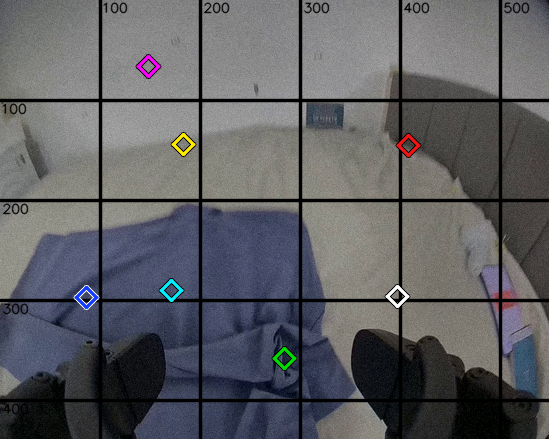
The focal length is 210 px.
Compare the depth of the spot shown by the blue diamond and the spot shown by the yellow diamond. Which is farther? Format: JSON {"result": "spot shown by the yellow diamond"}
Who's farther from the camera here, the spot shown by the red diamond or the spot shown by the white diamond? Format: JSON {"result": "spot shown by the red diamond"}
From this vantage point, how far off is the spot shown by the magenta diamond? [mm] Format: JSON {"result_mm": 686}
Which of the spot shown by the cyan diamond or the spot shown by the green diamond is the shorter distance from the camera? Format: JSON {"result": "spot shown by the green diamond"}
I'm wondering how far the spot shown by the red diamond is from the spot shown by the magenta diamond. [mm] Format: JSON {"result_mm": 1146}
